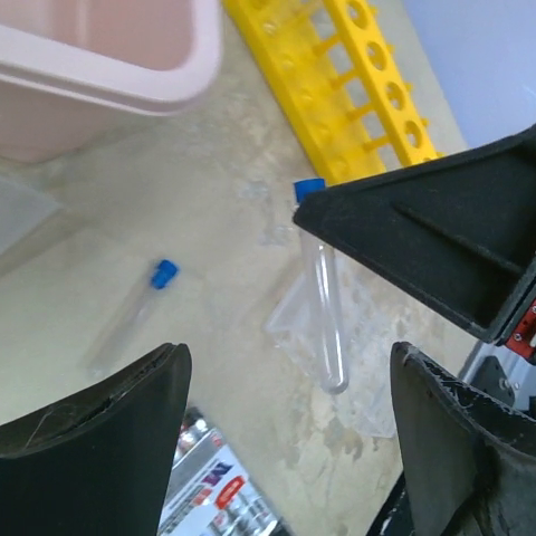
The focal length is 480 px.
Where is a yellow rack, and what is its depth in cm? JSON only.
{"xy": [321, 50], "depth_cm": 42.0}
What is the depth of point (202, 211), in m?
0.34
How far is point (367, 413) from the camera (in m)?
0.42
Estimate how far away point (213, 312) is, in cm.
33.0
